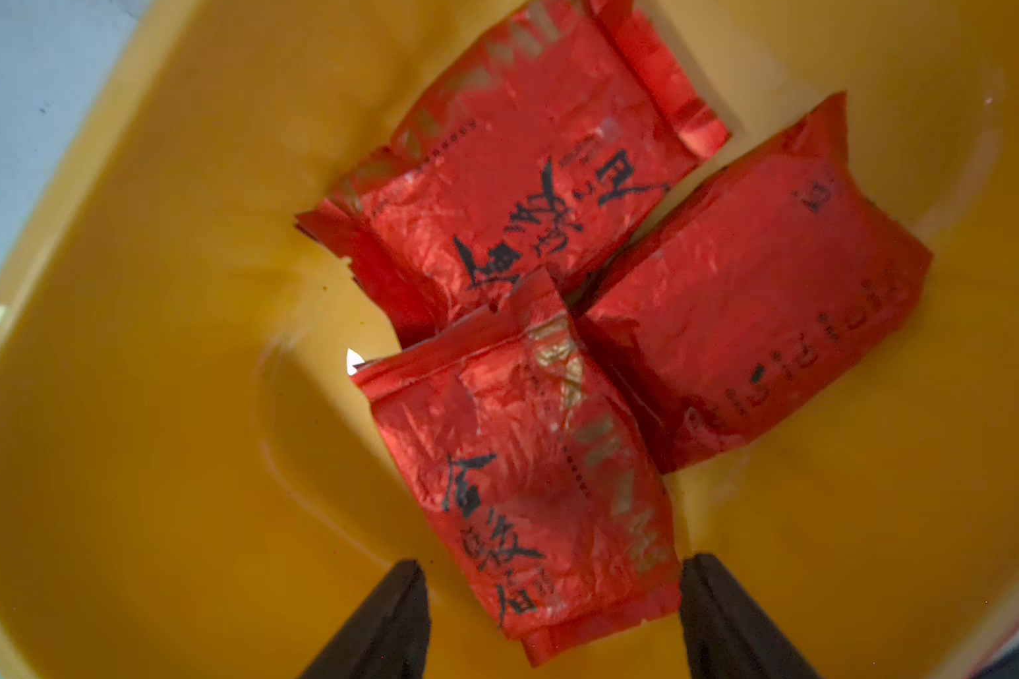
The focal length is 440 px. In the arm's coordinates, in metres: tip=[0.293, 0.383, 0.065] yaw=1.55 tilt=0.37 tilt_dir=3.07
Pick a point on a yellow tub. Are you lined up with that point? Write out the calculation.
Yellow tub: at (87, 476)
Where the gripper would land: (554, 540)
Offset right in the image ≈ -0.094 m
Offset up in the image ≈ 0.022 m
Image right, in the arm's axes = (cos(yaw), sin(yaw)) = (cos(1.55), sin(1.55)) = (0.021, 1.000)
Image up, in the arm's axes = (-sin(yaw), cos(yaw)) = (-1.000, 0.021)
Move = offset right * image right + offset up * image up = -0.094 * (0.021, 1.000) + 0.022 * (-1.000, 0.021) = (-0.024, -0.094) m
Target = tip + move = (0.293, 0.383) + (-0.024, -0.094) = (0.269, 0.289) m
Length of the move = sqrt((-0.024)^2 + (-0.094)^2) = 0.097 m
Lined up (within 0.02 m)? 0.097 >= 0.02, so no
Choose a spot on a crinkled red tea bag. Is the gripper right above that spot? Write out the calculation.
Crinkled red tea bag: at (544, 144)
Where the gripper would land: (554, 540)
Offset right in the image ≈ -0.003 m
Offset up in the image ≈ 0.090 m
Image right, in the arm's axes = (cos(yaw), sin(yaw)) = (cos(1.55), sin(1.55)) = (0.021, 1.000)
Image up, in the arm's axes = (-sin(yaw), cos(yaw)) = (-1.000, 0.021)
Move = offset right * image right + offset up * image up = -0.003 * (0.021, 1.000) + 0.090 * (-1.000, 0.021) = (-0.090, -0.001) m
Target = tip + move = (0.293, 0.383) + (-0.090, -0.001) = (0.203, 0.382) m
Length of the move = sqrt((-0.090)^2 + (-0.001)^2) = 0.090 m
Lined up (within 0.02 m)? 0.090 >= 0.02, so no
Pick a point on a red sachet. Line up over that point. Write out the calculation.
Red sachet: at (778, 275)
Where the gripper would land: (554, 540)
Offset right in the image ≈ 0.056 m
Offset up in the image ≈ 0.061 m
Image right, in the arm's axes = (cos(yaw), sin(yaw)) = (cos(1.55), sin(1.55)) = (0.021, 1.000)
Image up, in the arm's axes = (-sin(yaw), cos(yaw)) = (-1.000, 0.021)
Move = offset right * image right + offset up * image up = 0.056 * (0.021, 1.000) + 0.061 * (-1.000, 0.021) = (-0.060, 0.057) m
Target = tip + move = (0.293, 0.383) + (-0.060, 0.057) = (0.233, 0.440) m
Length of the move = sqrt((-0.060)^2 + 0.057^2) = 0.083 m
Lined up before the move (within 0.02 m)? 0.083 >= 0.02, so no
